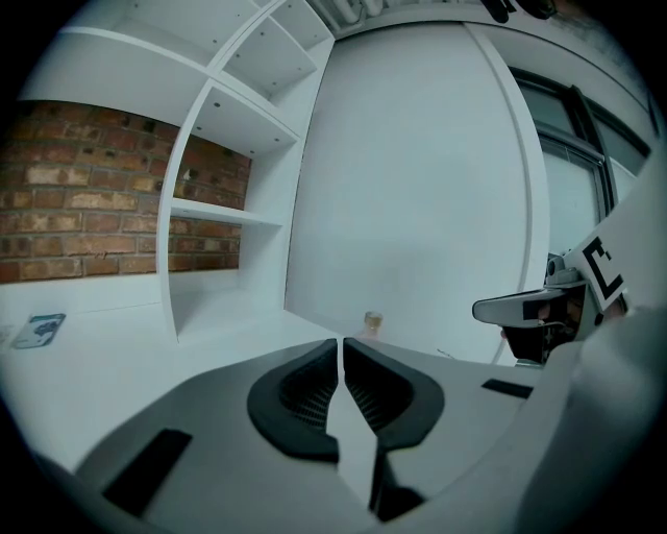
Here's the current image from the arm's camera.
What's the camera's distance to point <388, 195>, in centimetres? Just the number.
57.7
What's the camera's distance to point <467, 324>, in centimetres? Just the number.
45.4
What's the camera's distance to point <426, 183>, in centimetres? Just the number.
50.4
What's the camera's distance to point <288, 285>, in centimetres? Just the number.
84.6
